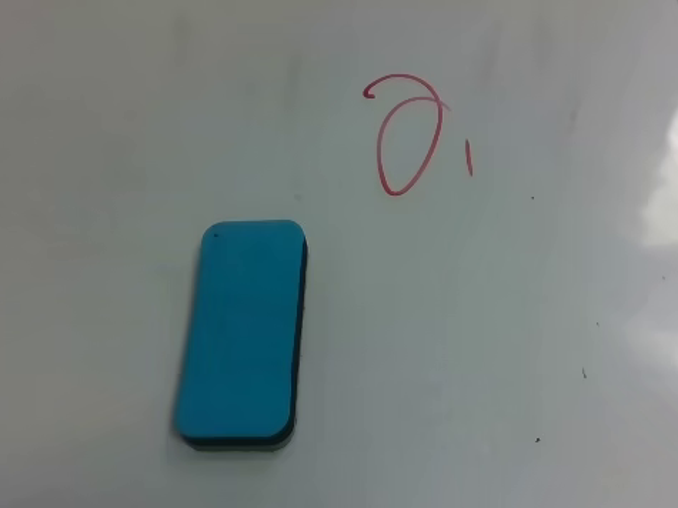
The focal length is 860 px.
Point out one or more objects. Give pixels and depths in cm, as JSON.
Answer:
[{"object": "eraser", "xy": [241, 331], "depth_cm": 39.2}, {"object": "red notes", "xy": [408, 131], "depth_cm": 46.3}]

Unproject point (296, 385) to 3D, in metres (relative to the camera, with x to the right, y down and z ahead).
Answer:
(-0.019, 0.058, 0.379)

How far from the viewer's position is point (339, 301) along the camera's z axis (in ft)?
1.324

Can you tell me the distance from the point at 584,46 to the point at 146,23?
0.266 meters

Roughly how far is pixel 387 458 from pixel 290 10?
301 millimetres

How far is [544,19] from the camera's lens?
1.648ft

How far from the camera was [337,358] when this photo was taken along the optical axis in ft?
1.265

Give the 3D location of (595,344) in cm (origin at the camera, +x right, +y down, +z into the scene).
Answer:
(11.1, 3.9, 37.4)

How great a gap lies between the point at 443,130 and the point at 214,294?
0.500 feet

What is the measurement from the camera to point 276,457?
0.360m

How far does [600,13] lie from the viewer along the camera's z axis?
499 mm

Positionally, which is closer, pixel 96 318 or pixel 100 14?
pixel 96 318

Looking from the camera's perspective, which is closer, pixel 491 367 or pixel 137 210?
pixel 491 367

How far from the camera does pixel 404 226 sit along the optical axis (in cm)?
42.6

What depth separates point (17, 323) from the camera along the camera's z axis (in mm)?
418

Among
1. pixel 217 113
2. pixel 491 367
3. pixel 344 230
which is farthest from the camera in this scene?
pixel 217 113

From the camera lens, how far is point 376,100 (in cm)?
48.0

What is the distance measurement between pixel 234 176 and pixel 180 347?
4.16 inches
